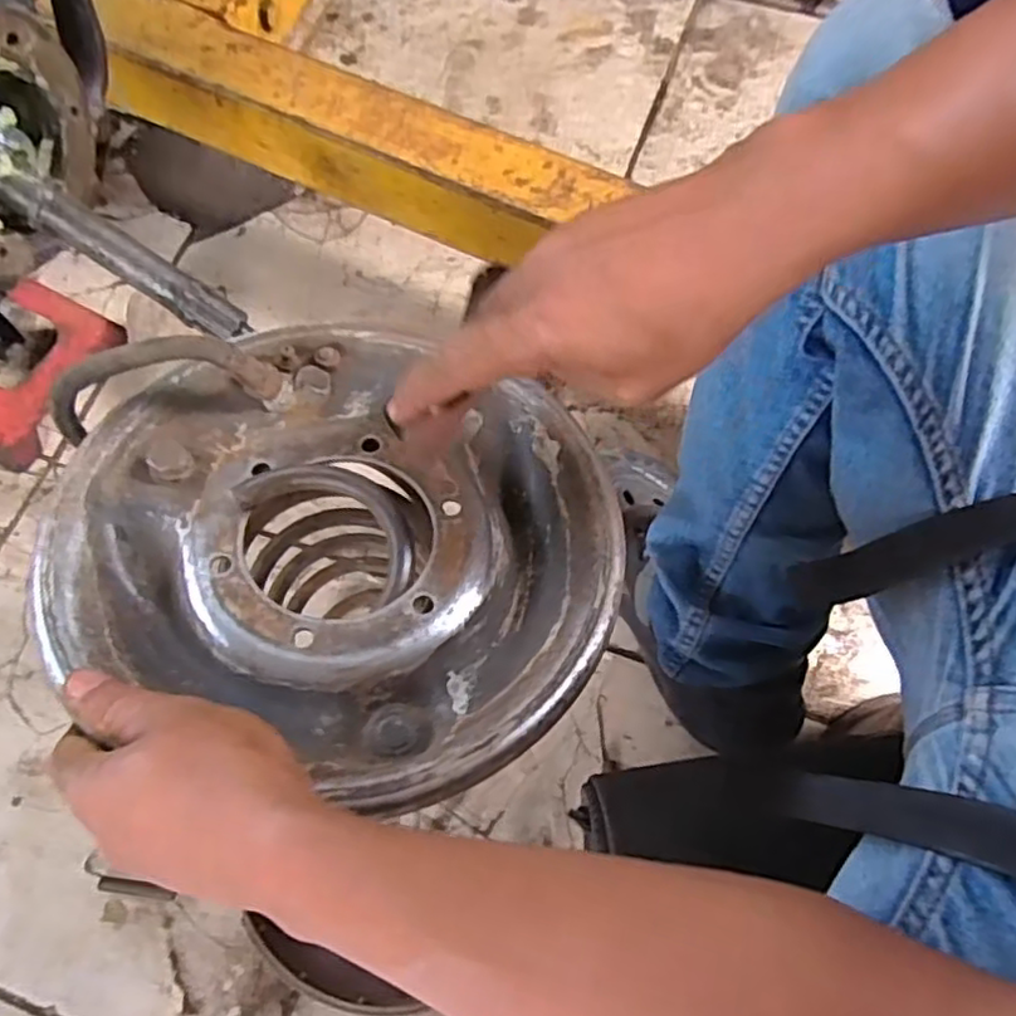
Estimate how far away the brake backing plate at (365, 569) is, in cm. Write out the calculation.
Endpoints: (30, 569), (626, 569)
Actual size ≈ 28.8 cm
Apparent size = 626 - 30 = 596 px
Focal length ≈ 790 px
Distance = focal length · actual size / apparent size = 790 · 28.8 / 596 = 38.2 cm
